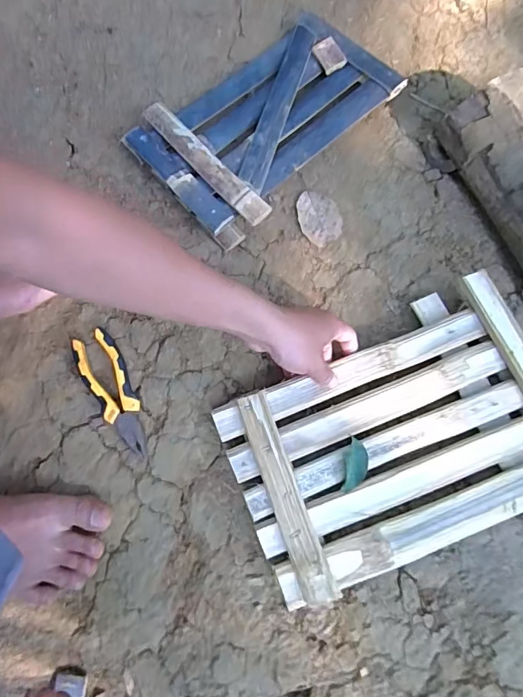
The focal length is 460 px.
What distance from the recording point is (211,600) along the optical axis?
51.2 cm

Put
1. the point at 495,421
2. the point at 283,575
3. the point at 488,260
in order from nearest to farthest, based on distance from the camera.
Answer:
1. the point at 283,575
2. the point at 495,421
3. the point at 488,260

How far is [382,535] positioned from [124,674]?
293 mm

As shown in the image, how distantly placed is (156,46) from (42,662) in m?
0.795

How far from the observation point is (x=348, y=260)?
59.7 centimetres

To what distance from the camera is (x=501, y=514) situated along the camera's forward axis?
21.15 inches

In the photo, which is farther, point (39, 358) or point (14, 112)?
point (14, 112)

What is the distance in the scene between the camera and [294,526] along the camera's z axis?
0.498 metres

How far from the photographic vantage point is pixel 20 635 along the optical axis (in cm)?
49.7

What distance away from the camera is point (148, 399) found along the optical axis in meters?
0.525

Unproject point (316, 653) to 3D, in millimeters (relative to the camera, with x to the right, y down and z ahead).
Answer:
(49, 298, 522)

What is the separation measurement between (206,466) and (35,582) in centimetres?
20.9

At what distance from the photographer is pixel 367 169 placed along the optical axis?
0.630 meters

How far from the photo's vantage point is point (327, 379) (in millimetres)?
520

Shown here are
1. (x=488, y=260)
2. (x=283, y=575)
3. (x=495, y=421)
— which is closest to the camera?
(x=283, y=575)

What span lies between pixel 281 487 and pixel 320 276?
25.6 centimetres

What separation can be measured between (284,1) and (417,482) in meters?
0.714

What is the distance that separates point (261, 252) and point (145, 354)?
199mm

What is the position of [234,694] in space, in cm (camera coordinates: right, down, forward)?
(-3.2, 32.5, 49.8)

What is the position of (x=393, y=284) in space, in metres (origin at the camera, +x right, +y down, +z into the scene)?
(0.162, -0.085, 0.597)

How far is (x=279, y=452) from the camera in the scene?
1.667 feet

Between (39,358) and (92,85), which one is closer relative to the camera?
(39,358)
